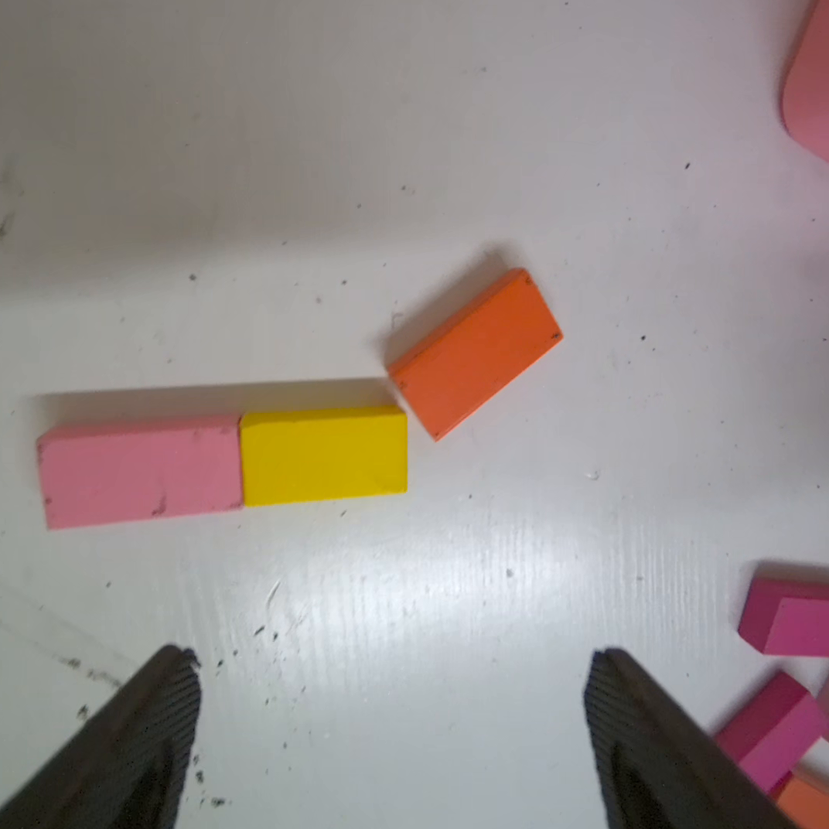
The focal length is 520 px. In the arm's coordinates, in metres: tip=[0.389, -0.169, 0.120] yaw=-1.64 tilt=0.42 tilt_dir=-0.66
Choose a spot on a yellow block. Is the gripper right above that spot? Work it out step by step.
Yellow block: at (333, 454)
Where the gripper would land: (333, 502)
Offset right in the image ≈ 0.001 m
Offset up in the image ≈ 0.016 m
Image right, in the arm's axes = (cos(yaw), sin(yaw)) = (cos(-1.64), sin(-1.64)) = (-0.069, -0.998)
Image up, in the arm's axes = (-sin(yaw), cos(yaw)) = (0.998, -0.069)
Move = offset right × image right + offset up × image up = 0.001 × (-0.069, -0.998) + 0.016 × (0.998, -0.069) = (0.016, -0.002) m
Target = tip + move = (0.389, -0.169) + (0.016, -0.002) = (0.405, -0.171) m
Length of the move = √(0.016² + (-0.002)²) = 0.016 m
Lined up (within 0.02 m)? 0.016 < 0.02, so yes
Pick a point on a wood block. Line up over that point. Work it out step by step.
Wood block: at (483, 348)
Where the gripper would land: (333, 502)
Offset right in the image ≈ 0.054 m
Offset up in the image ≈ 0.050 m
Image right, in the arm's axes = (cos(yaw), sin(yaw)) = (cos(-1.64), sin(-1.64)) = (-0.069, -0.998)
Image up, in the arm's axes = (-sin(yaw), cos(yaw)) = (0.998, -0.069)
Move = offset right × image right + offset up × image up = 0.054 × (-0.069, -0.998) + 0.050 × (0.998, -0.069) = (0.046, -0.057) m
Target = tip + move = (0.389, -0.169) + (0.046, -0.057) = (0.435, -0.226) m
Length of the move = √(0.046² + (-0.057)²) = 0.073 m
Already lined up (within 0.02 m)? 0.073 ≥ 0.02, so no
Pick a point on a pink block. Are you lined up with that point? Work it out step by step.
Pink block: at (117, 473)
Where the gripper would land: (333, 502)
Offset right in the image ≈ -0.068 m
Offset up in the image ≈ 0.014 m
Image right, in the arm's axes = (cos(yaw), sin(yaw)) = (cos(-1.64), sin(-1.64)) = (-0.069, -0.998)
Image up, in the arm's axes = (-sin(yaw), cos(yaw)) = (0.998, -0.069)
Move = offset right × image right + offset up × image up = -0.068 × (-0.069, -0.998) + 0.014 × (0.998, -0.069) = (0.019, 0.067) m
Target = tip + move = (0.389, -0.169) + (0.019, 0.067) = (0.408, -0.102) m
Length of the move = √(0.019² + 0.067²) = 0.070 m
Lined up (within 0.02 m)? 0.070 ≥ 0.02, so no
